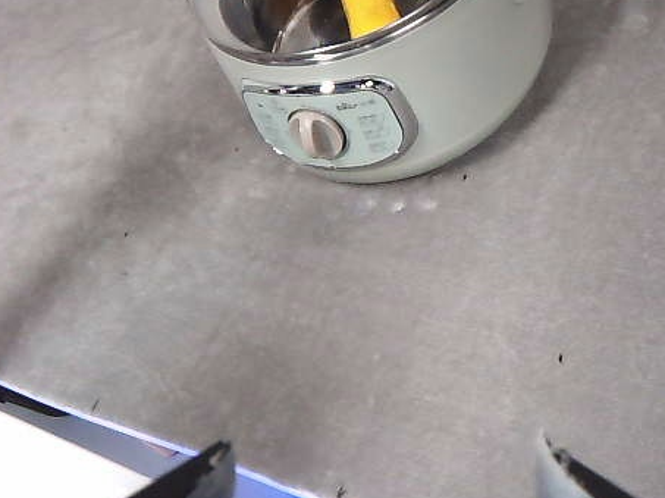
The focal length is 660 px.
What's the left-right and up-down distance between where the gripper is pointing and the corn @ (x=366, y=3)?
21 mm left, 118 mm up.
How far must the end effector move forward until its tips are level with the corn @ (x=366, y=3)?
Approximately 427 mm.
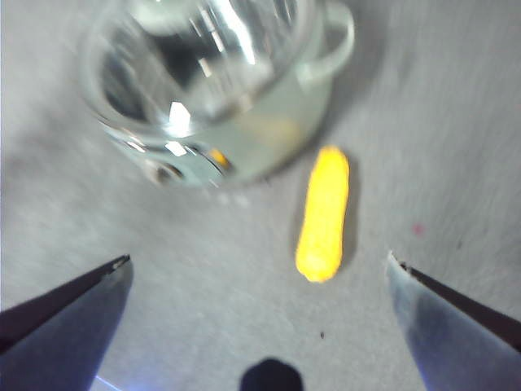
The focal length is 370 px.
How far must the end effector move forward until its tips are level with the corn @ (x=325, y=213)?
Approximately 220 mm.
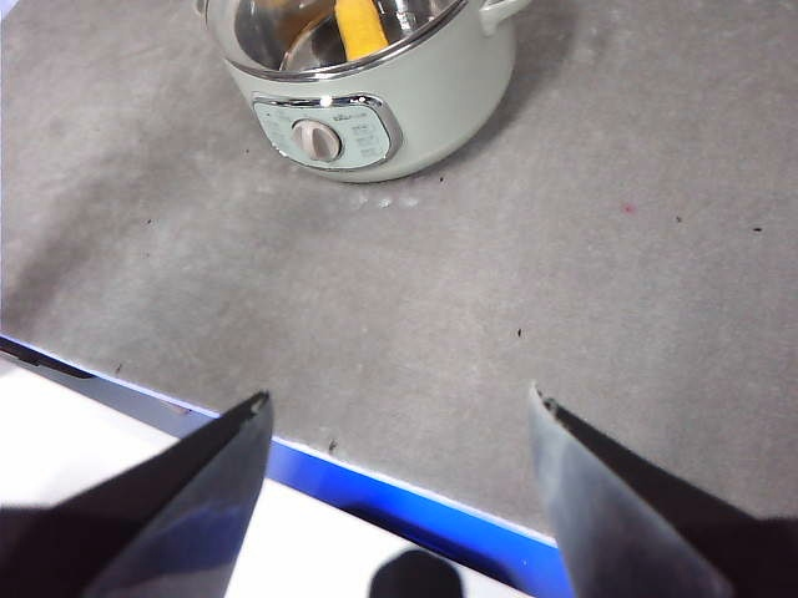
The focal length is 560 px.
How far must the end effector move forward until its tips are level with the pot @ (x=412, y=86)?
Approximately 333 mm.
